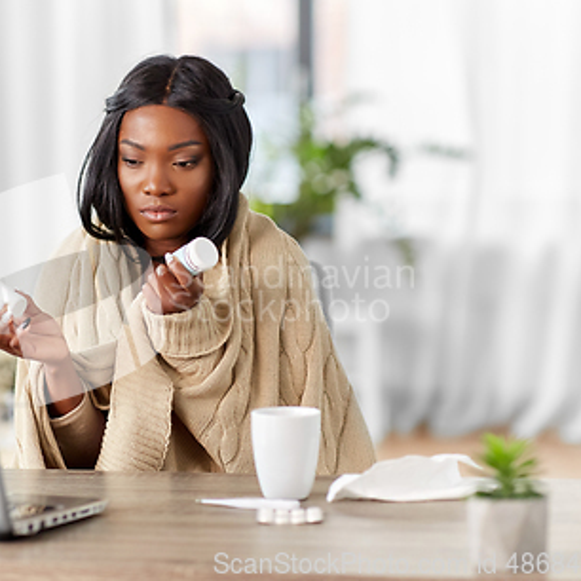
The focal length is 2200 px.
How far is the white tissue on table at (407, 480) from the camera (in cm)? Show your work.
Edge pixels: (329, 489), (487, 480)
Actual size ≈ 17.2 cm
Size in pixels = √((487 − 329)² + (489 − 480)²) = 158 px
Depth = focal length × actual size / size in pixels = 2200 × 17.2 / 158 = 239.5 cm
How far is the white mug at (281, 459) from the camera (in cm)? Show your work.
Edge pixels: (285, 406), (285, 500)
Actual size ≈ 10.1 cm
Size in pixels = 500 − 406 = 94 px
Depth = focal length × actual size / size in pixels = 2200 × 10.1 / 94 = 236.4 cm
